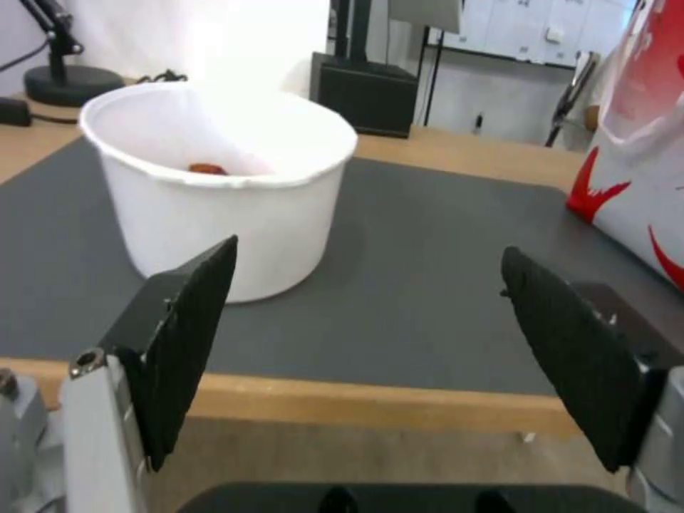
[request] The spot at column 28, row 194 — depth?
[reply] 0.353m.
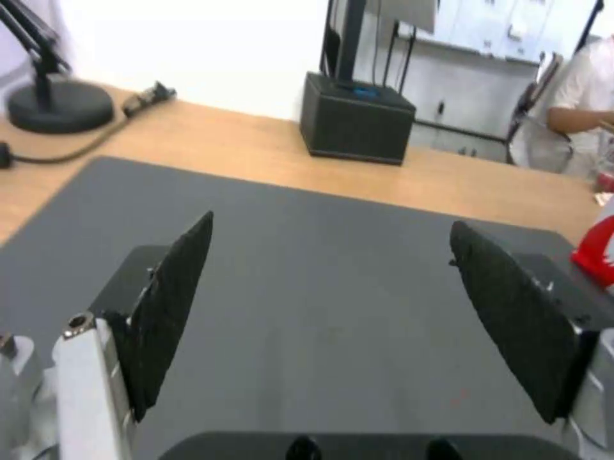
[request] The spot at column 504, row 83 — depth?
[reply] 2.999m.
